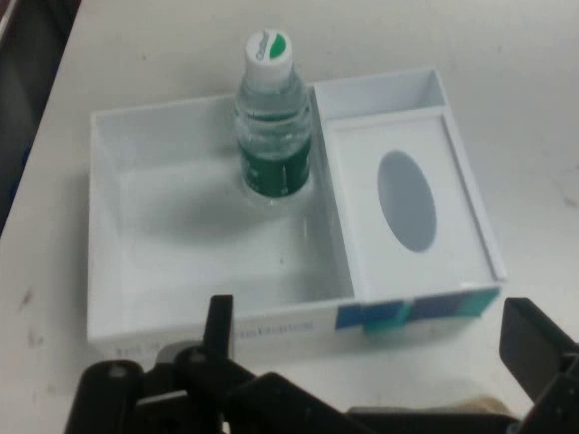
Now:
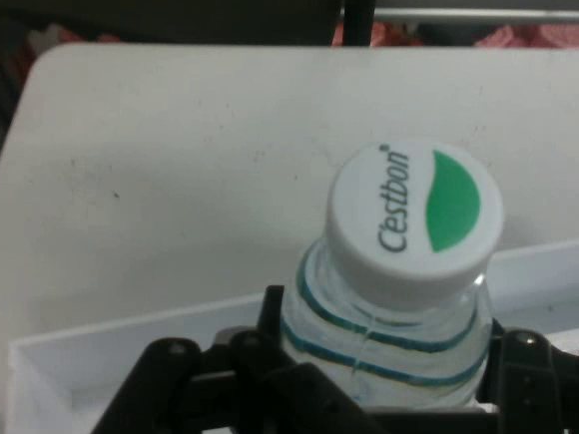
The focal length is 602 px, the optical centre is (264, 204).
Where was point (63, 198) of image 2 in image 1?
[112, 57]
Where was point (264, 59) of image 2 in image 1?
out of view
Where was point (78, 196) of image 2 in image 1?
[122, 56]
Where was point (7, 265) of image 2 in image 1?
[79, 95]
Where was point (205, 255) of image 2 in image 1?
[201, 94]
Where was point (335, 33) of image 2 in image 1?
out of view
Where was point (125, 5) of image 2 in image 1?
out of view
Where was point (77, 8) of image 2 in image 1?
out of view
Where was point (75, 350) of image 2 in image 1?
[125, 127]
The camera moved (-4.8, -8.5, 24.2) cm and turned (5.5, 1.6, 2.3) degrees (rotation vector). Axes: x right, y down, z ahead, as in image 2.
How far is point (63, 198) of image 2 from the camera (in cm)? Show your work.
In image 1: (112, 57)
Lens distortion: small
Without the rotation = (112, 57) rotated by (-5.5, -1.6, -2.3) degrees = (92, 123)
Shift in y = 123 - 198 = -75 px
Pixels from centre = 123 - 204 = -81 px
Depth = (focal length × move down - pixels from centre × move ahead) / shift = (602 × (-8.5) - (-81) × 24.2) / (-75) = (-5117 - (-1960.2)) / (-75) = -3156.8 / (-75) = 42.1 cm
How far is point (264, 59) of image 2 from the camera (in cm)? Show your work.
In image 1: out of view, so can't triangulate
Estimated depth ≈ 48.7 cm
